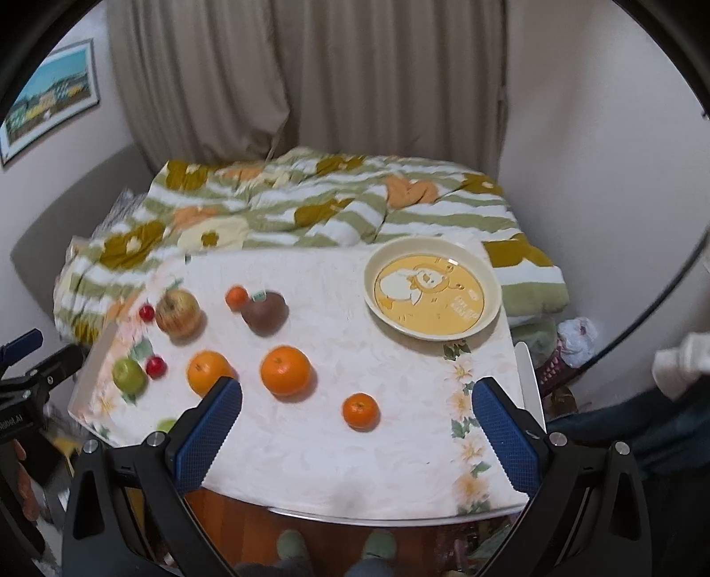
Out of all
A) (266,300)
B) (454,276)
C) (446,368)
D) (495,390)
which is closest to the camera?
(495,390)

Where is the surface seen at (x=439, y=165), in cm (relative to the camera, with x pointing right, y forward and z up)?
(40.5, 115.4, 66.7)

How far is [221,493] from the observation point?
0.700 feet

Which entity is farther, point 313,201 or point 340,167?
point 340,167

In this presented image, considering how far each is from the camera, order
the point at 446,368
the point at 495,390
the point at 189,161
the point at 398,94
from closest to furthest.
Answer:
the point at 495,390 → the point at 446,368 → the point at 398,94 → the point at 189,161

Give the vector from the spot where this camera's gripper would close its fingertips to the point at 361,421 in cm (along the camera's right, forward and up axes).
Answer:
(0.5, 12.8, -8.3)

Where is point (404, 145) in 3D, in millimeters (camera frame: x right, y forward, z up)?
(267, 1300, 863)

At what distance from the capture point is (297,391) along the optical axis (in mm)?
284

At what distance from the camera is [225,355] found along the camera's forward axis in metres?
0.34

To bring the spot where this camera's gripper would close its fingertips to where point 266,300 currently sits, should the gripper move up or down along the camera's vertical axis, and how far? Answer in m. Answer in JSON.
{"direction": "up", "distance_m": 0.040}

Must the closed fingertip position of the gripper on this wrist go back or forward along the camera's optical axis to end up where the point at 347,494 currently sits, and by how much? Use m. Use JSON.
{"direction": "forward", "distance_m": 0.092}

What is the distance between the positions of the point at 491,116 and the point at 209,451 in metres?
1.56

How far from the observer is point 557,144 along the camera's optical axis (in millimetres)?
642

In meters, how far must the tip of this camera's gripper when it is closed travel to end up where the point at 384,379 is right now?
0.19

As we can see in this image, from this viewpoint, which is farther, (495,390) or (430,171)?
(430,171)

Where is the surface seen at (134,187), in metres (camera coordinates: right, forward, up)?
(-1.338, 1.123, 0.696)

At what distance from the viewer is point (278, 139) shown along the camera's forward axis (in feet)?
3.94

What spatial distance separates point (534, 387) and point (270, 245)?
0.76 meters

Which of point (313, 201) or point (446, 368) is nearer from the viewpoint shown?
point (446, 368)

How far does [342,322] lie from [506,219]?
30.20 inches

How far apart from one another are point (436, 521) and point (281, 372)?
0.23m

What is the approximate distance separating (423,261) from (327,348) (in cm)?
21.0

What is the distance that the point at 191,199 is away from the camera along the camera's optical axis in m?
0.96

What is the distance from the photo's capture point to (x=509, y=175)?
3.515ft

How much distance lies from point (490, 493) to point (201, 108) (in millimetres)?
1767

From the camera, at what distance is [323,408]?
0.29 m

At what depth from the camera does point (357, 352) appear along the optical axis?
0.34 m
